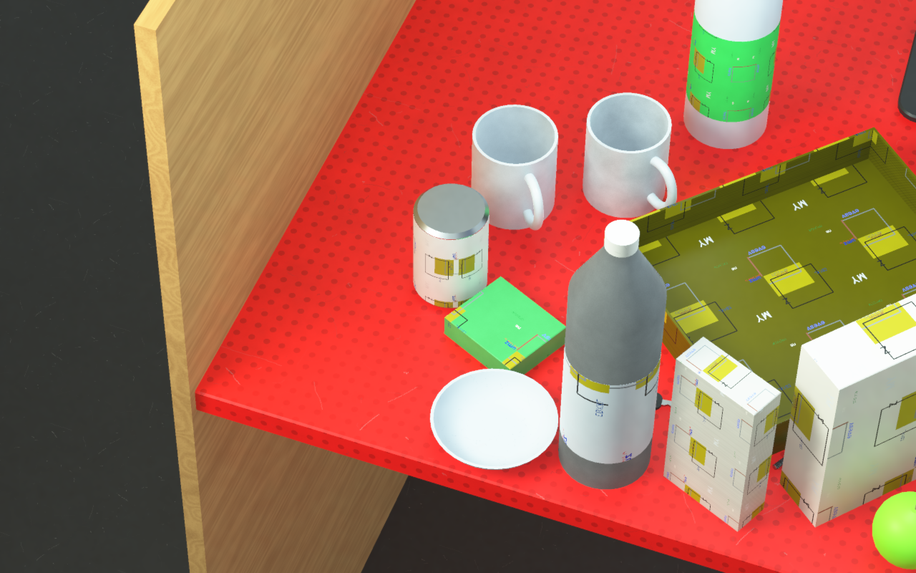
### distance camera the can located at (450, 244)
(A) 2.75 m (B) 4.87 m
(A)

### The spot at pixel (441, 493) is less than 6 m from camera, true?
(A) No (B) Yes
(B)

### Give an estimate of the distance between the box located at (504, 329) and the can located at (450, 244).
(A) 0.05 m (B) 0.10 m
(B)

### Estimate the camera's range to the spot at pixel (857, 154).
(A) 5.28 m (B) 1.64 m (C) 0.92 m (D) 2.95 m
(D)

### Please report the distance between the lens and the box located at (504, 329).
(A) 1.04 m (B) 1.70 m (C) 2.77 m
(C)

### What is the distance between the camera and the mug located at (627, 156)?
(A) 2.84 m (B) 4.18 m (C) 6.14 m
(A)

